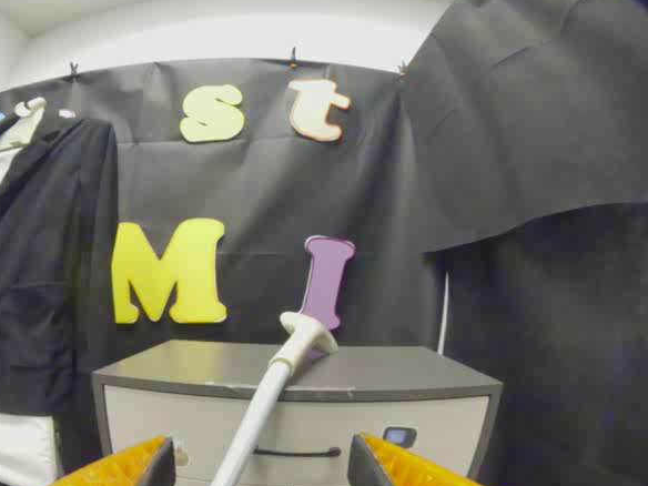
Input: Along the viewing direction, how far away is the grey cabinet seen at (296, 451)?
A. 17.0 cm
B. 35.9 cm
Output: B.
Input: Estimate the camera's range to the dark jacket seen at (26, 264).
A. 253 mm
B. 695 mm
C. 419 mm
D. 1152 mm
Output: C.
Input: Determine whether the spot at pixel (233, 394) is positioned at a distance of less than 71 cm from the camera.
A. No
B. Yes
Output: B.
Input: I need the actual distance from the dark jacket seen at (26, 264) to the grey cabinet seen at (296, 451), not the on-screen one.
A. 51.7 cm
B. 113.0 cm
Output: A.
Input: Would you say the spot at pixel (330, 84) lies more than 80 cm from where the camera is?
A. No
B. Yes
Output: B.
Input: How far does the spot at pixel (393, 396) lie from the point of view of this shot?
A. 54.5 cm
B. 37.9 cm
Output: B.
